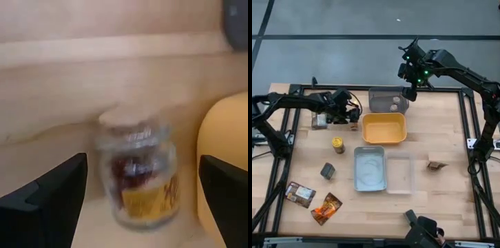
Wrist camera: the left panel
**Question:** Which is closer to the camera if you compare the spot at (207, 41) and the cork lid at (125, 116)?
**Answer:** It's the cork lid at (125, 116).

**Question:** what is distance of the spot at (211, 78) to the camera
**Answer:** About 15.9 cm.

**Question:** Which is closer to where the photo was taken from, the spot at (156, 109) or the spot at (230, 83)?
**Answer:** It's the spot at (156, 109).

**Question:** Along the viewing direction, how far away is the spot at (98, 18)?
**Answer:** Roughly 11.2 cm from the viewpoint.

